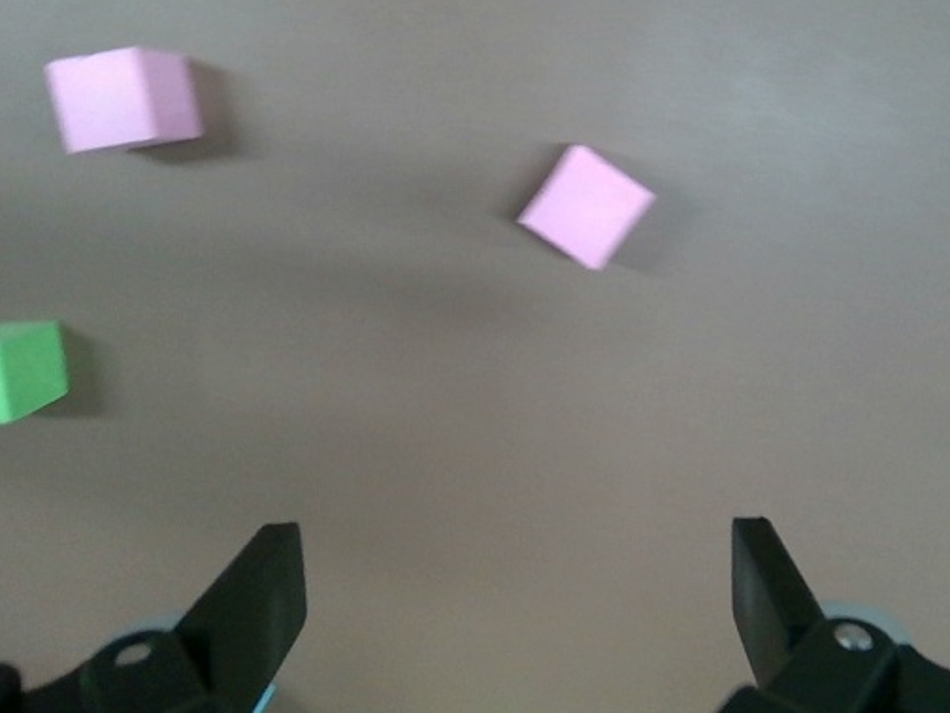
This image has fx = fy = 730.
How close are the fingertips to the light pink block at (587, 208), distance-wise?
0.329 m
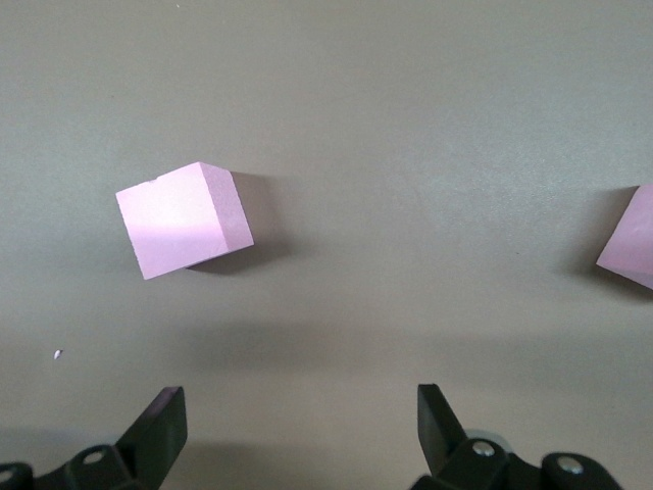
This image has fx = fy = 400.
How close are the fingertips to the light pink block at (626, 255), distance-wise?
0.229 m
